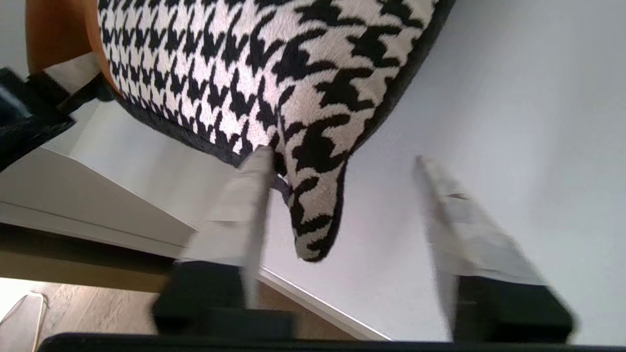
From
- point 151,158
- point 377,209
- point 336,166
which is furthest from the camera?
point 151,158

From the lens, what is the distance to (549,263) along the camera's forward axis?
0.13 m

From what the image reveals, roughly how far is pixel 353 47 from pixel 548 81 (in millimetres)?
120

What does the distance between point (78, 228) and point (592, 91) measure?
634mm

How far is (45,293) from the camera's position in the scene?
1350 mm

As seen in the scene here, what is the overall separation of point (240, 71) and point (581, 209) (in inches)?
6.15

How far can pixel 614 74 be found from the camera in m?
0.14

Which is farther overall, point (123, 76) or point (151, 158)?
point (151, 158)

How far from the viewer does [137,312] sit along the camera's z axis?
1.01 meters

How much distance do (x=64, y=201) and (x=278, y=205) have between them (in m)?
0.44

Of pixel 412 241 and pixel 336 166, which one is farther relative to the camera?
pixel 412 241

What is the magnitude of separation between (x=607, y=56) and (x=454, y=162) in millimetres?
85

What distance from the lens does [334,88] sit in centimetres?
10.1

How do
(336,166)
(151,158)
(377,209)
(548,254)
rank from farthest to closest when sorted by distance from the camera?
(151,158)
(377,209)
(548,254)
(336,166)

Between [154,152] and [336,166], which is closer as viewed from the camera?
[336,166]

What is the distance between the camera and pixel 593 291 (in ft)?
0.40

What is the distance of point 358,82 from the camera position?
101mm

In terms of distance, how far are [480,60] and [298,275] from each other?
16.5cm

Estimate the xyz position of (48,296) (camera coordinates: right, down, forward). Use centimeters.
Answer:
(-112.2, 50.6, 133.0)

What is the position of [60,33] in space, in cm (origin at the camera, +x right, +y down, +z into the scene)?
(-20.3, -11.6, 25.2)

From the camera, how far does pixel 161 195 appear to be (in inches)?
11.37

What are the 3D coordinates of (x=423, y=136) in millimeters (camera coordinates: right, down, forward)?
(64, -23, 180)

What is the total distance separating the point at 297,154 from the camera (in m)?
0.10
